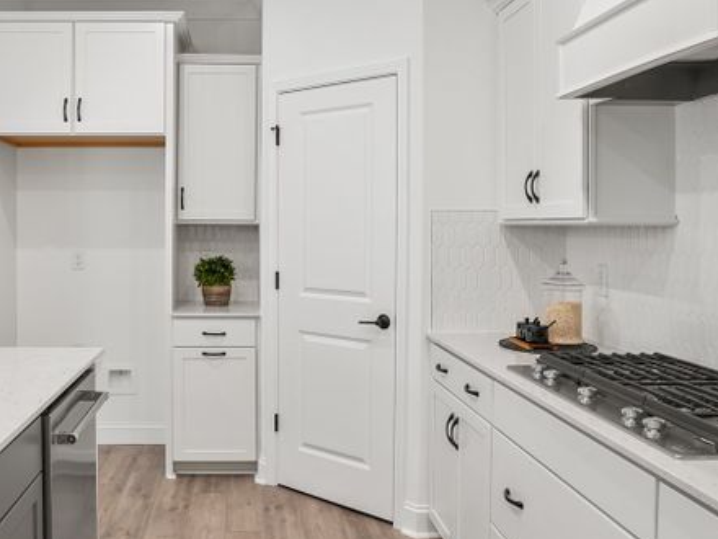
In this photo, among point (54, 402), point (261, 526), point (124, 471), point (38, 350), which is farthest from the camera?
point (124, 471)

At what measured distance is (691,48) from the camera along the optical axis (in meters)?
1.59

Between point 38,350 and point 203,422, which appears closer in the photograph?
point 38,350

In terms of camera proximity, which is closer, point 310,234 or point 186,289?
point 310,234

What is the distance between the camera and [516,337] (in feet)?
9.30

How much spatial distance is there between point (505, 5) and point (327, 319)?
1.64m

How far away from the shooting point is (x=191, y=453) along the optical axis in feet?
12.0

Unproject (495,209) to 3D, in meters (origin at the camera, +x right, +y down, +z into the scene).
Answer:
(0.59, -0.28, 3.18)

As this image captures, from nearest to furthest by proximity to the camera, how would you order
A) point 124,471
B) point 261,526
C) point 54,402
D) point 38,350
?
1. point 54,402
2. point 38,350
3. point 261,526
4. point 124,471

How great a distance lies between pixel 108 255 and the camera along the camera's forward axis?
4122 mm

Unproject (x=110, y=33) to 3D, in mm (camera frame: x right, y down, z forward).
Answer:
(-1383, -1308, 3535)

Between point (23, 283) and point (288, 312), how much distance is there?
6.03ft

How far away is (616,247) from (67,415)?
209 cm

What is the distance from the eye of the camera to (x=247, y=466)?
3.76m

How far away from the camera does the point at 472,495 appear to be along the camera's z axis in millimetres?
2600

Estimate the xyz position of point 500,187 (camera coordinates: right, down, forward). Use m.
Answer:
(0.61, -0.37, 3.13)

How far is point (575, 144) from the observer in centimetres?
247

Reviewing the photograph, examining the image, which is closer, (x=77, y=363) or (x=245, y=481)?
(x=77, y=363)

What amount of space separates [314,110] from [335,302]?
0.97 metres

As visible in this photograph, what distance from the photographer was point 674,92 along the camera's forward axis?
7.32ft

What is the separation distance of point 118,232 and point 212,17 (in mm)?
1509

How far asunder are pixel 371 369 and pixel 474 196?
0.93 m

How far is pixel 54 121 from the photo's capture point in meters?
3.51
